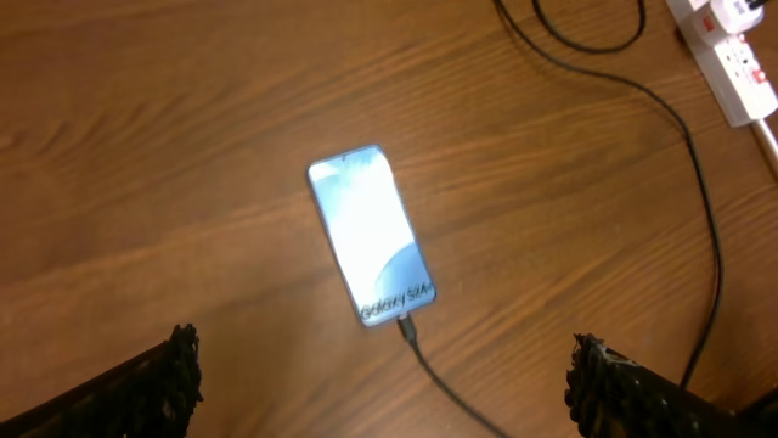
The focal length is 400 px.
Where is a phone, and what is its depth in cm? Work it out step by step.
Location: (371, 237)
Edge pixels: (341, 155), (400, 315)
Size in the image = sqrt((400 - 341)^2 + (315 - 155)^2) = 171 px
Real size: about 15.7 cm
Depth = focal length * real size / size in the image = 400 * 15.7 / 171 = 36.7 cm
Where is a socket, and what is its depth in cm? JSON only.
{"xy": [729, 50], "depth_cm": 47.8}
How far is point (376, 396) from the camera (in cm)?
34.6
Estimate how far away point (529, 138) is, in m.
0.426
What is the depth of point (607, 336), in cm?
40.3
